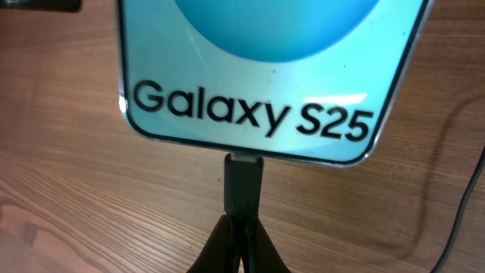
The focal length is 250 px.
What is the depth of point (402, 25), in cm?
5.2
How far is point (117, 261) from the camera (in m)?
0.38
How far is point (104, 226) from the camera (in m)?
0.39
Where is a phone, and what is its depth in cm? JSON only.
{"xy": [260, 76], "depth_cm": 5.7}
